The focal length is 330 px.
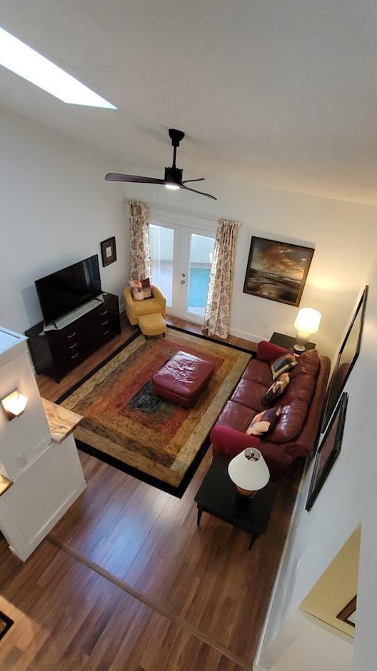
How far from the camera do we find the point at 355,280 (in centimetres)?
455

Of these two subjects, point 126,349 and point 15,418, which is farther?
point 126,349

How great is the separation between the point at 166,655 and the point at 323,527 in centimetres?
177

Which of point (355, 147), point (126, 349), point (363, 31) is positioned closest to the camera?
point (363, 31)

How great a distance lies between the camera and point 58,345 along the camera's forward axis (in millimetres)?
4663

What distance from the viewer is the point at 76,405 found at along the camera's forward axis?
14.7 ft

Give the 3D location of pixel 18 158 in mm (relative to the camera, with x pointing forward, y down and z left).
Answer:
(3965, -2063, 1981)

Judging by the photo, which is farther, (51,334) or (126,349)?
(126,349)

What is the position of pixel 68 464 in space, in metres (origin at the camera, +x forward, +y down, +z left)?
(3.19, 1.25, 1.16)

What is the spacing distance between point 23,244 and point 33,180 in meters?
0.80

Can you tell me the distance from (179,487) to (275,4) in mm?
3738

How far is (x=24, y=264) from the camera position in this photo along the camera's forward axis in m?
4.41

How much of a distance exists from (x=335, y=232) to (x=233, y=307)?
2.04 metres

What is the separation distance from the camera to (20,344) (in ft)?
7.28

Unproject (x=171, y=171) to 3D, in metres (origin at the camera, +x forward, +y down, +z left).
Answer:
(3.03, -1.48, 0.15)

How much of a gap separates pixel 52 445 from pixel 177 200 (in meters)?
4.10

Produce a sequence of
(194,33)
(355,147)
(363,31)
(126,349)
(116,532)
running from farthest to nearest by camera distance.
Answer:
1. (126,349)
2. (116,532)
3. (355,147)
4. (194,33)
5. (363,31)

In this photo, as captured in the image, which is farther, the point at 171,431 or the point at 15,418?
the point at 171,431

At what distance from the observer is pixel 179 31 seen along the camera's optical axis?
1.32m

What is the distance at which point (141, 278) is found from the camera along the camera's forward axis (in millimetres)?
6254

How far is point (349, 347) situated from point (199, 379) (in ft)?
6.35

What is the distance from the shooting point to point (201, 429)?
424 cm

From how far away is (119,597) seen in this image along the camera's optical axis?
9.14 feet
